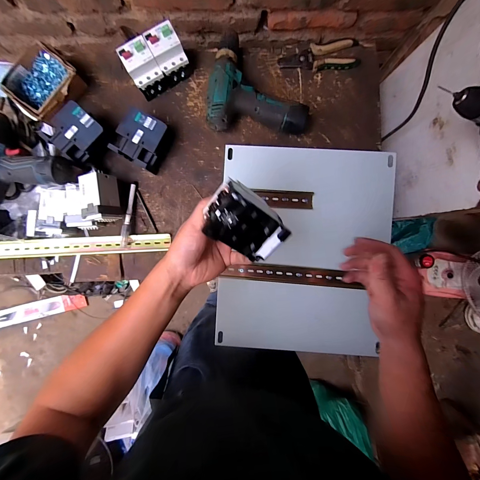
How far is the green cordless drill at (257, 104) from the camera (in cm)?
48.1
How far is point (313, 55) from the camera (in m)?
0.495
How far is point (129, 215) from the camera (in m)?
0.495
